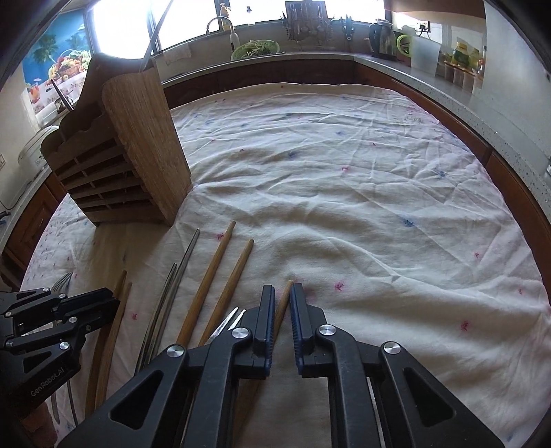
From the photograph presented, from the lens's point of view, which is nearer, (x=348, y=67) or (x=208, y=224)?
(x=208, y=224)

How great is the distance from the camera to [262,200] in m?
0.176

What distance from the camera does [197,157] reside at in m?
0.240

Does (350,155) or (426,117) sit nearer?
(350,155)

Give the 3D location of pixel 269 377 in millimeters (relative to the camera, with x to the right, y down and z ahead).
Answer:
(-6, 76, 96)

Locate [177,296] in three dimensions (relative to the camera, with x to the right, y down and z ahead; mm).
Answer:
(-71, 42, 131)

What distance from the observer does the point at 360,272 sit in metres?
0.126

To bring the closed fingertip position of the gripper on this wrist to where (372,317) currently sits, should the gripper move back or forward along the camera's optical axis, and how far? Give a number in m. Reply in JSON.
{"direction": "back", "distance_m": 0.021}

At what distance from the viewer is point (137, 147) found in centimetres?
12.0

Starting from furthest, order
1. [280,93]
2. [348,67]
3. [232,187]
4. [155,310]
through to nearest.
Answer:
[348,67] > [280,93] > [232,187] > [155,310]

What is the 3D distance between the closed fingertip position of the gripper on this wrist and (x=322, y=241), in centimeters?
4.6

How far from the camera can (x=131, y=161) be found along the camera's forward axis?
117 millimetres

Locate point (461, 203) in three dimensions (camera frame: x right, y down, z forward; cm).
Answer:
(17.6, -3.2, 14.8)

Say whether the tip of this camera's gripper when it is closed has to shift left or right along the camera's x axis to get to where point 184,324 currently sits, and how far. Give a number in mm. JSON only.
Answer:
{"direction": "left", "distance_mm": 62}

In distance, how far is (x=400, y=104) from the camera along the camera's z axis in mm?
294

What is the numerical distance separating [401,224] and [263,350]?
13.4 cm

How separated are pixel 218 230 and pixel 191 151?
0.159 meters

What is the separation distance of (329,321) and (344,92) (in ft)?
1.325

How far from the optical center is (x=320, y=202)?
166 mm

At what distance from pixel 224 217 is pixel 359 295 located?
0.388ft

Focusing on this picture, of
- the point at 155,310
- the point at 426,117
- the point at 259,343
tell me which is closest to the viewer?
the point at 259,343

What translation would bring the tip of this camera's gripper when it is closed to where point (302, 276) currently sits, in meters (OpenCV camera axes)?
(0.013, -0.011, 0.001)

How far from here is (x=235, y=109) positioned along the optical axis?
329 mm

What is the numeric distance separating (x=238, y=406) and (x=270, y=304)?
6.3cm

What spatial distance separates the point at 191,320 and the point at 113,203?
0.147 metres

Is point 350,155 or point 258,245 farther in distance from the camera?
point 350,155

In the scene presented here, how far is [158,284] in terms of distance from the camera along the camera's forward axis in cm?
13.7
